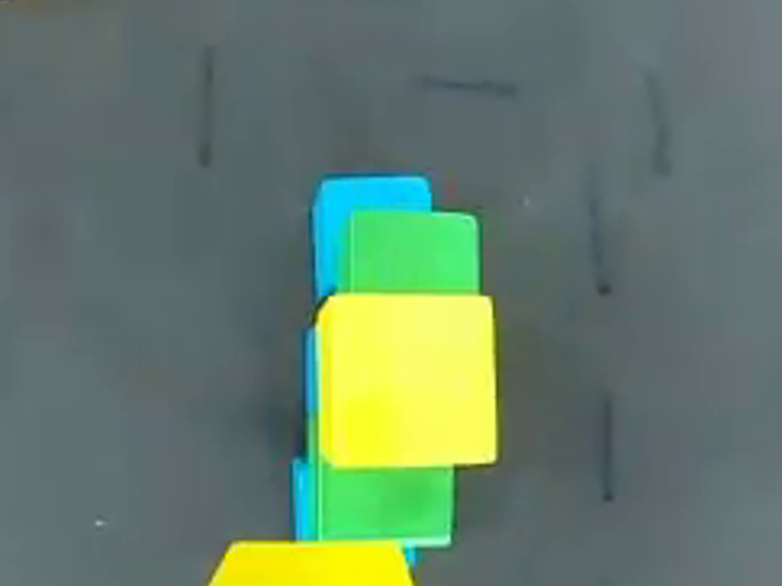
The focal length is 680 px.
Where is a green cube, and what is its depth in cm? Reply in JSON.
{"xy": [397, 252], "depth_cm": 14.9}
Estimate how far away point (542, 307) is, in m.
0.214
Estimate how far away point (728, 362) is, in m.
0.222
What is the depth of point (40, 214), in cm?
19.7
